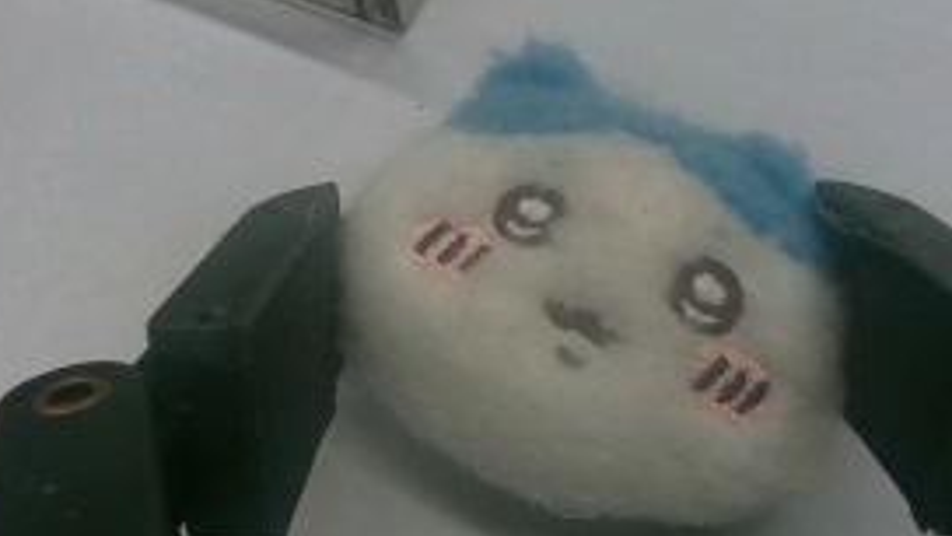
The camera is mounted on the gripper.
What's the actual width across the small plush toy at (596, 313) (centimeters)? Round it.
My estimate is 6 centimeters.

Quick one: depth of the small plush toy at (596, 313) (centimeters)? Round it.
7 centimeters or so.

